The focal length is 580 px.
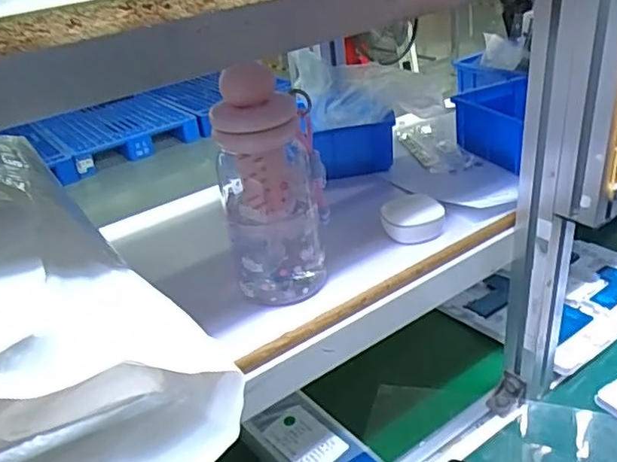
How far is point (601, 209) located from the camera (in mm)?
501

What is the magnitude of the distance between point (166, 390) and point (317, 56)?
0.519 metres

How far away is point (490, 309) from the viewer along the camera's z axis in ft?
2.644

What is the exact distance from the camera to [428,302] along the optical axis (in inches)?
21.97

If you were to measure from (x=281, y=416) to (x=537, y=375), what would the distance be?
0.942 feet

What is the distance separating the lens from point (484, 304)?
2.683 feet

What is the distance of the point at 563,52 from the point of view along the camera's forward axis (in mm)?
473

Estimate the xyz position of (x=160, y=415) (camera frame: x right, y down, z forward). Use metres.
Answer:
(-0.094, 0.117, 0.370)

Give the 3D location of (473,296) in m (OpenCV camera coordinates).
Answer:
(0.238, 0.095, 0.838)

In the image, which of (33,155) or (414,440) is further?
(414,440)

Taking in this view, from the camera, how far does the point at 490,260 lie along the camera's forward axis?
0.596m

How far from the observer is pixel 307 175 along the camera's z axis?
0.476 metres

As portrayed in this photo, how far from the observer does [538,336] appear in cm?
61.5

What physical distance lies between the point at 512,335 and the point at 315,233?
0.950 ft

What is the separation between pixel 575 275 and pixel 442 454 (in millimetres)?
381

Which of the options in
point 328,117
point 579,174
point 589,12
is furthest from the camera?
point 328,117

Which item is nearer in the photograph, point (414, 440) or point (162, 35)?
point (414, 440)

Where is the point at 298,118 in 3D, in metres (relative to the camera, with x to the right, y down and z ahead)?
(-0.008, -0.090, 0.468)

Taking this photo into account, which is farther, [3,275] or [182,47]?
[182,47]

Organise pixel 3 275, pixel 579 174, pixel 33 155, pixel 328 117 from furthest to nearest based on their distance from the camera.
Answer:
pixel 328 117, pixel 33 155, pixel 579 174, pixel 3 275

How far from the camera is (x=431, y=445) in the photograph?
2.079 feet

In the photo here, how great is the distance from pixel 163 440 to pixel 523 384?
0.449 meters

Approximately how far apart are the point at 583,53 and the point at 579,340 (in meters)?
0.402
